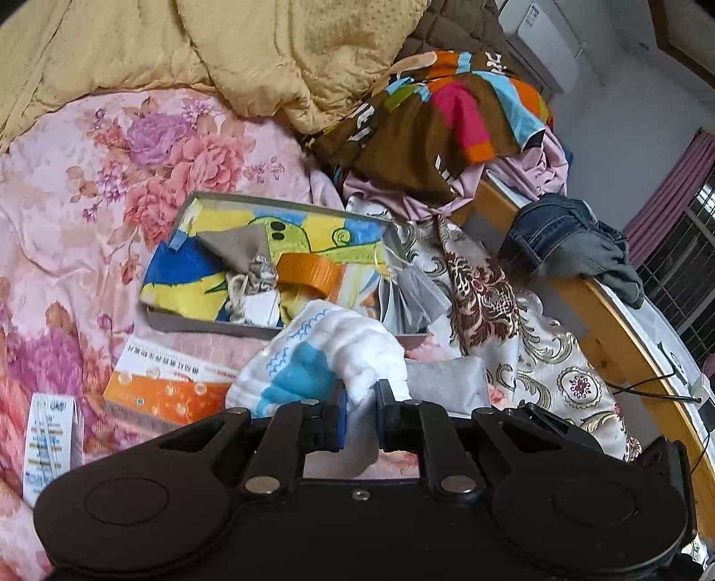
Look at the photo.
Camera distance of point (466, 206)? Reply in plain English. Depth: 642 mm.
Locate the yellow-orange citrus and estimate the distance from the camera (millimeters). I'd need a view that shows the yellow-orange citrus, and this one doesn't.
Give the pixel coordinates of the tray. (216, 326)
